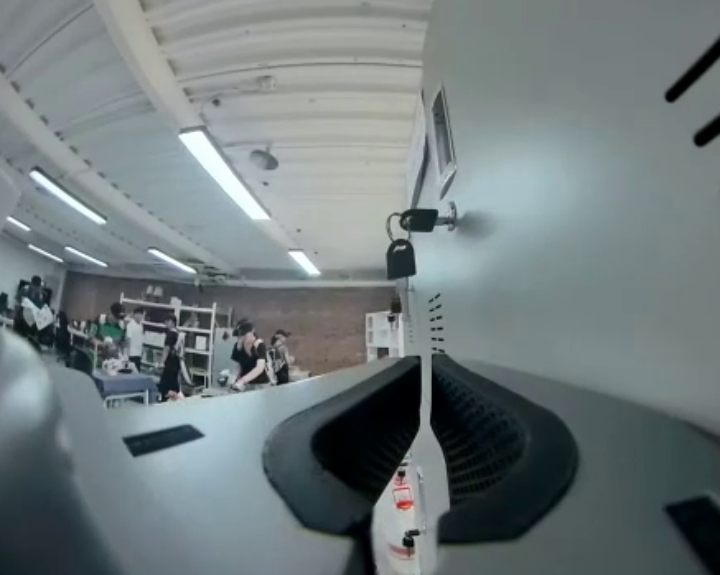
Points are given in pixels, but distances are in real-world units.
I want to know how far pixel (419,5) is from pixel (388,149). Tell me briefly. Pixel (419,5) and pixel (388,149) are 1135 millimetres apart.
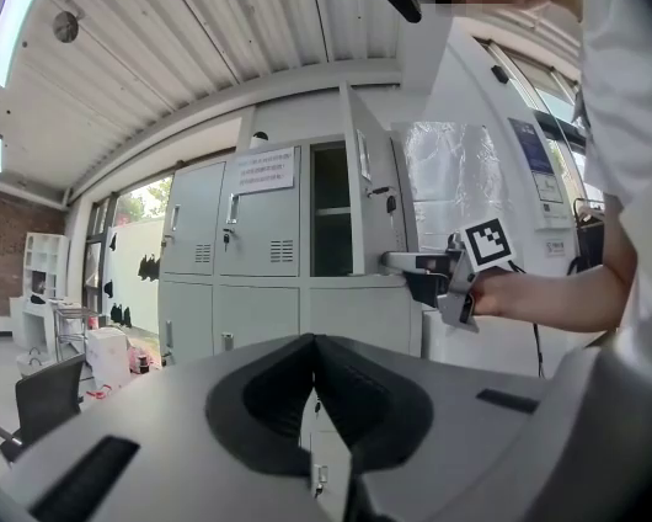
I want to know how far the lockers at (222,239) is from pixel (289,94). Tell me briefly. The lockers at (222,239) and pixel (289,94) are 1262 millimetres apart.
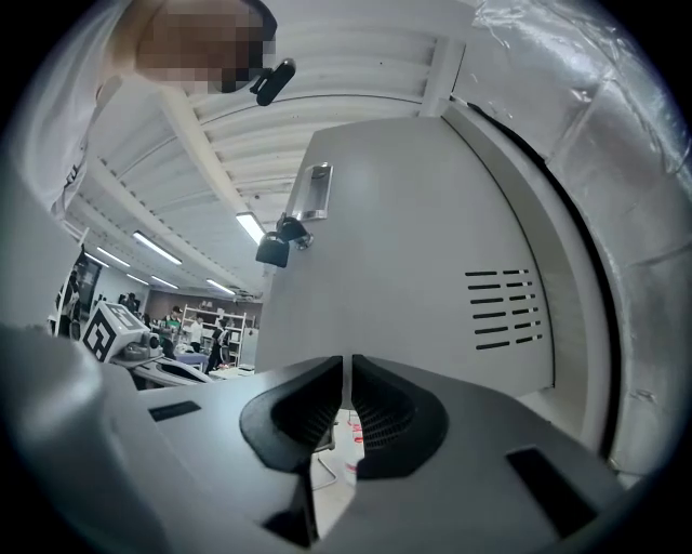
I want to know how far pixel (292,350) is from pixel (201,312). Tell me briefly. Pixel (292,350) and pixel (201,312) are 5816 millimetres apart.
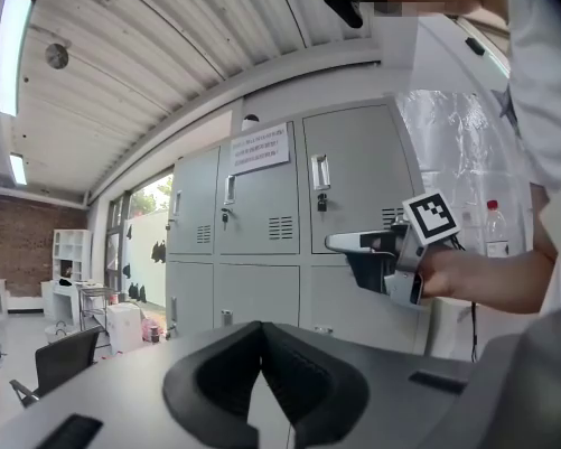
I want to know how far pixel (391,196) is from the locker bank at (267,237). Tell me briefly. Pixel (391,196) and the locker bank at (267,237) are 336 millimetres apart.
